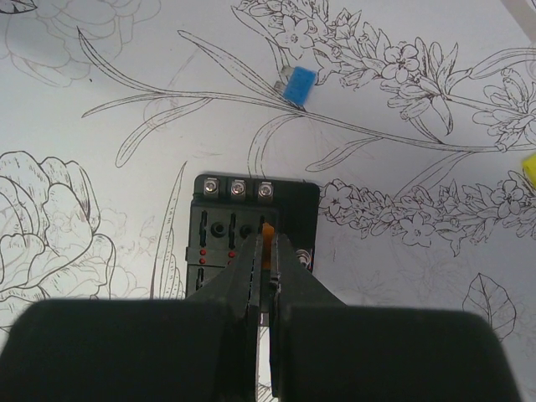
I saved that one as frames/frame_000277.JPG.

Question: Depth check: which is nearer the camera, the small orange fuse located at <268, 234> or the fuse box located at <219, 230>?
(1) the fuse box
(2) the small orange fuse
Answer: 2

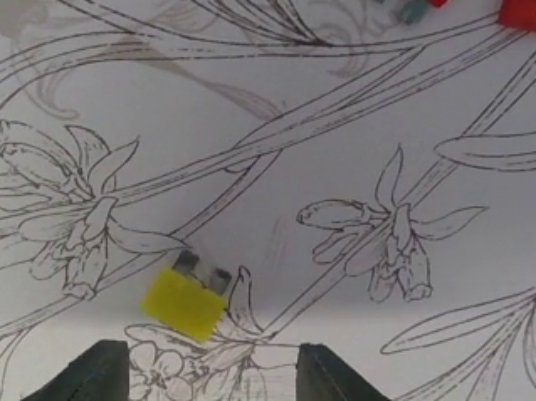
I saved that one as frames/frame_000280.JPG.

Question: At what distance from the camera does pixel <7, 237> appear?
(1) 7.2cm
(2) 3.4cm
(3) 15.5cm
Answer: 3

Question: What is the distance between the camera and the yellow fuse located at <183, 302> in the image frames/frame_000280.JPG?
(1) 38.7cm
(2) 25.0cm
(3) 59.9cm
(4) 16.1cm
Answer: 4

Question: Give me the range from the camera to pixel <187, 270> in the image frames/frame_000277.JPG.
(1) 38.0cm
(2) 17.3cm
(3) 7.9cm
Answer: 2

